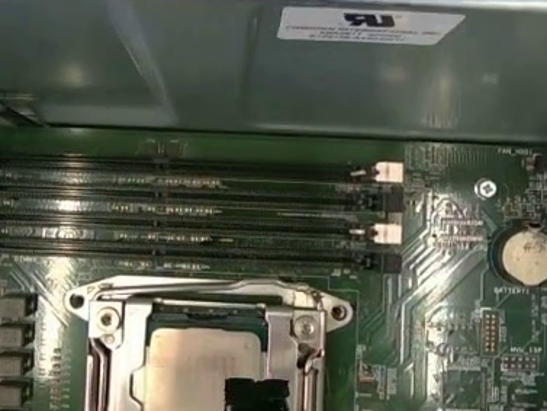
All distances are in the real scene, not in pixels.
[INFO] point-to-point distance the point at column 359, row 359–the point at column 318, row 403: 2.1 cm.
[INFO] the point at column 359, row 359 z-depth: 21.1 cm.
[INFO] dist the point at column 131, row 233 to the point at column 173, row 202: 1.9 cm.
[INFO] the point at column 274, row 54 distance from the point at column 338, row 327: 12.0 cm.
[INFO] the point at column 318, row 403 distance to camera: 20.5 cm.
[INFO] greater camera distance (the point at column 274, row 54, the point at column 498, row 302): The point at column 498, row 302.
